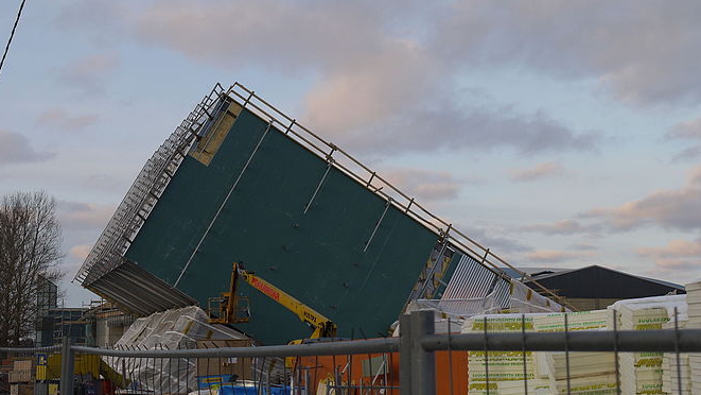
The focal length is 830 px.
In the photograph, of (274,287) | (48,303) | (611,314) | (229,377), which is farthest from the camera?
(48,303)

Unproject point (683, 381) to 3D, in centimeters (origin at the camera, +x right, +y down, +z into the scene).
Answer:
(373, 206, 930)

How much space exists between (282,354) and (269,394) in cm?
106

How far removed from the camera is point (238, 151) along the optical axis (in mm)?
33981

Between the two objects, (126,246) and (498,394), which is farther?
(126,246)

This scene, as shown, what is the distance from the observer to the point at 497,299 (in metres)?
34.5

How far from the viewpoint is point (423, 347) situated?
11.7 ft

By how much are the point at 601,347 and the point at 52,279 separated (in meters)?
70.0

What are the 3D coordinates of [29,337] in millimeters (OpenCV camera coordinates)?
(-25412, 11030, 65713)

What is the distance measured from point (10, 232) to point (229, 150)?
39.3 meters

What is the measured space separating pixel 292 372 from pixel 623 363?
20.9ft

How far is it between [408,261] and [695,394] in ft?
84.5

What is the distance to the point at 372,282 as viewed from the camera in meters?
34.2

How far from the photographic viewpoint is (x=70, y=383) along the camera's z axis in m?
7.61

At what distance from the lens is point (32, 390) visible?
43.9 feet

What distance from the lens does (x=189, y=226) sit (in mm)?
33144

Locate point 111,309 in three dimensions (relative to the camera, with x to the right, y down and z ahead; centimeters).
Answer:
(-1716, 805, 5977)

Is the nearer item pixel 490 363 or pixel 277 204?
pixel 490 363

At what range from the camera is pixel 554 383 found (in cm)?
1101

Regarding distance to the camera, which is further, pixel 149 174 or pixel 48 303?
pixel 48 303

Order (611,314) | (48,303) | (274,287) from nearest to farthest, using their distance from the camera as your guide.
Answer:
(611,314)
(274,287)
(48,303)

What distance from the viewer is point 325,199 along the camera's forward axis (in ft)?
113

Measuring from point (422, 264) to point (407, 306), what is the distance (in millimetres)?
1909
